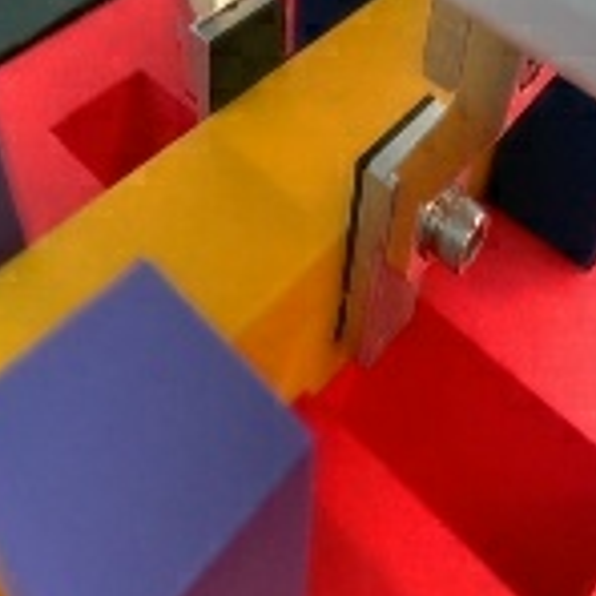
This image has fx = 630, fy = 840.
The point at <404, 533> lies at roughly 11.9 centimetres from the camera.
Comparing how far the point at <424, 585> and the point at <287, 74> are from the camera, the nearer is the point at <424, 585>.
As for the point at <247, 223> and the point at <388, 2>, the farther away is the point at <388, 2>.
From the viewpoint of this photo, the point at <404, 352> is 16.1 centimetres away.
